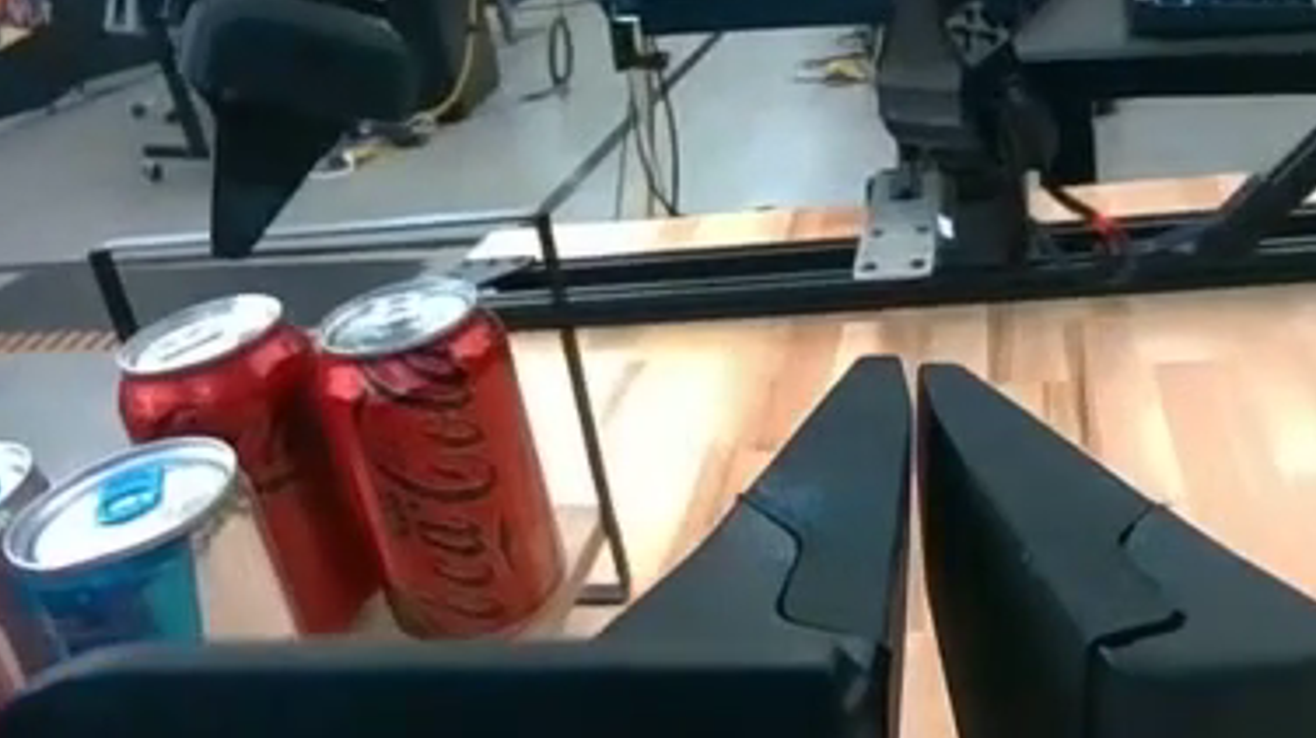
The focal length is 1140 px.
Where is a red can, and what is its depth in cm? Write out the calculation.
Position in the image: (421, 403)
Edges: (348, 485), (531, 438)
Apparent size = √((531 - 348)² + (485 - 438)²) = 189 px
Physical size ≈ 6.2 cm
Distance from the camera = focal length · physical size / apparent size = 1140 · 6.2 / 189 = 37.4 cm
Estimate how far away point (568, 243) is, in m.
0.850
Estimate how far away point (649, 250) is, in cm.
82.6
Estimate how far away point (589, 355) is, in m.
0.704
